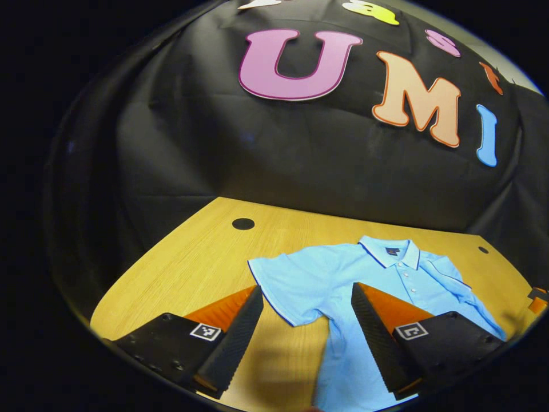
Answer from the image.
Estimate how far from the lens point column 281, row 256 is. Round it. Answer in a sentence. The distance between the camera and point column 281, row 256 comes out to 0.31 meters.
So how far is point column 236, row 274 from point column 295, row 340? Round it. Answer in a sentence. The vector from point column 236, row 274 to point column 295, row 340 has a length of 0.14 meters.
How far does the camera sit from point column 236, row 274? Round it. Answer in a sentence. Point column 236, row 274 has a depth from the camera of 0.26 meters.
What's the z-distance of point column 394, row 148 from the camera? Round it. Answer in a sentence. The camera is separated from point column 394, row 148 by 0.38 meters.
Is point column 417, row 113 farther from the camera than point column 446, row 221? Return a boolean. false
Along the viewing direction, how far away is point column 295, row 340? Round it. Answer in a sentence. The distance between the lens and point column 295, row 340 is 0.16 meters.
